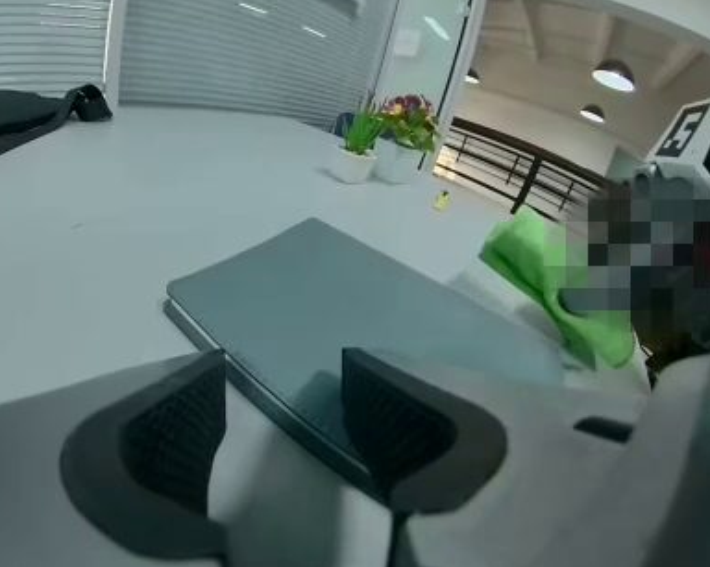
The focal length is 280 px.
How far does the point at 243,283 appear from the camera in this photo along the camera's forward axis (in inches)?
5.65

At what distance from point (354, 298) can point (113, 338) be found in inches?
5.07

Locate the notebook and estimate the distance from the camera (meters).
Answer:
[372, 303], 0.170 meters

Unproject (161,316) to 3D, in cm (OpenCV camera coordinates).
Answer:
(-9.5, 2.1, 12.0)

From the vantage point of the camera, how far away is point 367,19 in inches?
32.90

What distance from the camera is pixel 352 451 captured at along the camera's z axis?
0.327 ft

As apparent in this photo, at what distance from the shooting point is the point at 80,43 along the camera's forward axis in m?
0.265

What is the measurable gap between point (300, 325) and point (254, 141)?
0.441 meters

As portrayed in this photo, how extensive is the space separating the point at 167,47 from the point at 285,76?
1.387 feet

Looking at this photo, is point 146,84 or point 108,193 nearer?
point 108,193

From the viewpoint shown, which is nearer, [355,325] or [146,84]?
[355,325]

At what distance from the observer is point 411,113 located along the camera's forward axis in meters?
0.388

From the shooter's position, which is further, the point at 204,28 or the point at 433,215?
the point at 204,28

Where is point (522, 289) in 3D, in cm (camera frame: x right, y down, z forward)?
(12.6, 0.8, 20.9)

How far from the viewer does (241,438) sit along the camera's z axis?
99mm

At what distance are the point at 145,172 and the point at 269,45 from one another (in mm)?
749

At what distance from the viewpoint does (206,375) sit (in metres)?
0.078

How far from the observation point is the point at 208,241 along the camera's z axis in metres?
0.180
